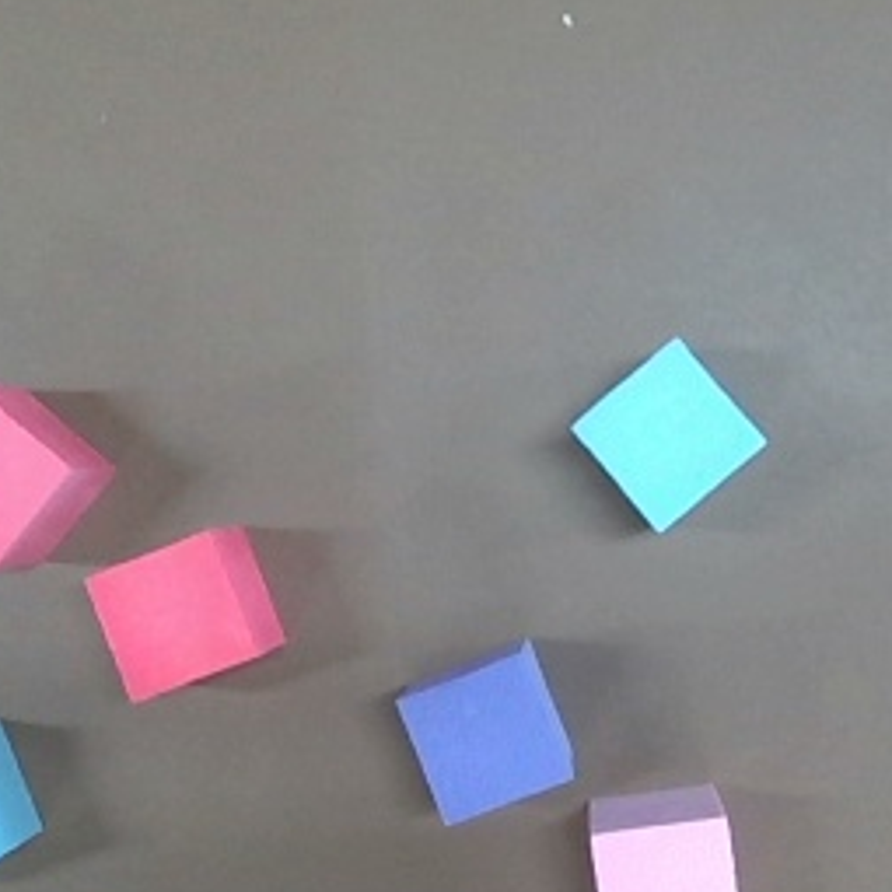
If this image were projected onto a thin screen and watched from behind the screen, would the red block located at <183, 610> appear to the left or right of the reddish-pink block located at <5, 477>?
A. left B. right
A

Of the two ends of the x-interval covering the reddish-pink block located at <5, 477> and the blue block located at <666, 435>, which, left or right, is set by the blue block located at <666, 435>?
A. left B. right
B

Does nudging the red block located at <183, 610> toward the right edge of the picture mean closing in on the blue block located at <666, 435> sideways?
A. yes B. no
A

